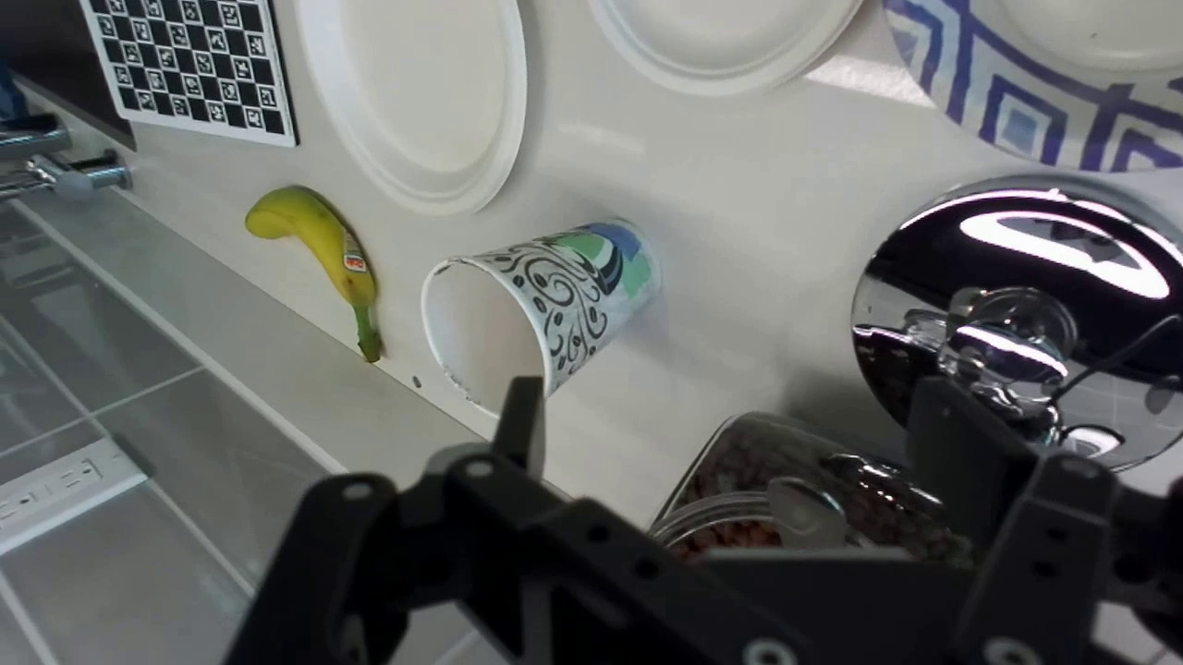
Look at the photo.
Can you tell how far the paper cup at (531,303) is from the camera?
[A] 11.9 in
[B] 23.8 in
[A]

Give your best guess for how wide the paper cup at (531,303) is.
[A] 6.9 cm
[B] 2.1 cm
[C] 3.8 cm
[A]

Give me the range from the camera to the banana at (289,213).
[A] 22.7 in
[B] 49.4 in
[A]

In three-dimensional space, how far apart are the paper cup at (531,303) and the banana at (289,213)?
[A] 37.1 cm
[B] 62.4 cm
[A]

